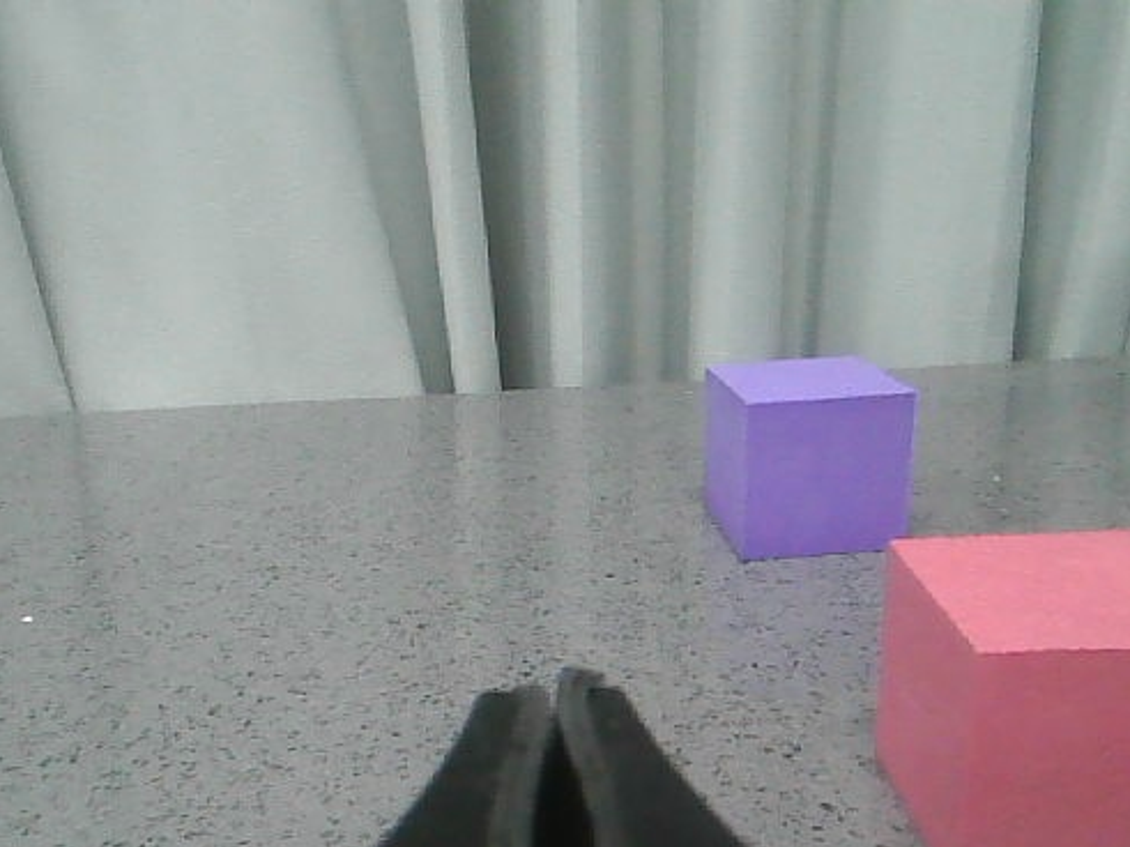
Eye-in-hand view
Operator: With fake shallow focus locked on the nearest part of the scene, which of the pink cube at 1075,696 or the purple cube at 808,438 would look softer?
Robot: The purple cube.
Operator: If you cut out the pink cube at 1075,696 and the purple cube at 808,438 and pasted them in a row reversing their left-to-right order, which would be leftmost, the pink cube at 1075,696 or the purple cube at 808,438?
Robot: The pink cube.
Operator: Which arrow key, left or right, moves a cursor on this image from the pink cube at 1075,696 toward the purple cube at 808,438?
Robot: Left.
